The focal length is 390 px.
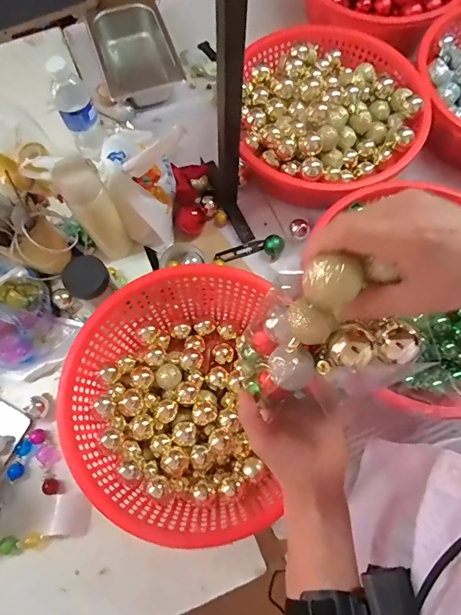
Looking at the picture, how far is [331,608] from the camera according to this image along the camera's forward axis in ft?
1.01

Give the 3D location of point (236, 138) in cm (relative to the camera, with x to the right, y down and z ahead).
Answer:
(0.9, -25.9, 60.4)

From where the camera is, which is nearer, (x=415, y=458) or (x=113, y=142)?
(x=415, y=458)

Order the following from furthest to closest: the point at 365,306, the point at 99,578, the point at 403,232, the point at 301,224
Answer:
1. the point at 301,224
2. the point at 99,578
3. the point at 365,306
4. the point at 403,232

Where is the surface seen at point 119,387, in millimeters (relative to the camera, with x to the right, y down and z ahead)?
(-171, 123, 606)

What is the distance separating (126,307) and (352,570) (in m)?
0.44

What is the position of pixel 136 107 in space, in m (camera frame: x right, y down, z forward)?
(-0.199, -0.424, 0.838)

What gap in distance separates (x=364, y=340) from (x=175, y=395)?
0.36 meters

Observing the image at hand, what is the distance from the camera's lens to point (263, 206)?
77.2 cm

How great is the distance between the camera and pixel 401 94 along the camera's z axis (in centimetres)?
70.6

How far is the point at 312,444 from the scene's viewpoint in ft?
1.26

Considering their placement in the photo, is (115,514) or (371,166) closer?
(115,514)

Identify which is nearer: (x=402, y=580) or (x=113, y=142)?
(x=402, y=580)

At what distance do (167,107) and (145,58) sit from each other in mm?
215

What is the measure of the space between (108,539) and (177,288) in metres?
0.40

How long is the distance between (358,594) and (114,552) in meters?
0.42

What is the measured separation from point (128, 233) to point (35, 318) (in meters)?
0.21

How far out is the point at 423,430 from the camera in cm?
65.6

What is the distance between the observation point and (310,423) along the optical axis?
15.86 inches

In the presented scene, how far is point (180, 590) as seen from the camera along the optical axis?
1.869 feet

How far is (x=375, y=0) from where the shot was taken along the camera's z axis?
0.79 metres

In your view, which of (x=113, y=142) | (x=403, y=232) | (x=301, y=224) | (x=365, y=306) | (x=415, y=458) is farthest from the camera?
(x=301, y=224)

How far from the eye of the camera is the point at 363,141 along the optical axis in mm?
711
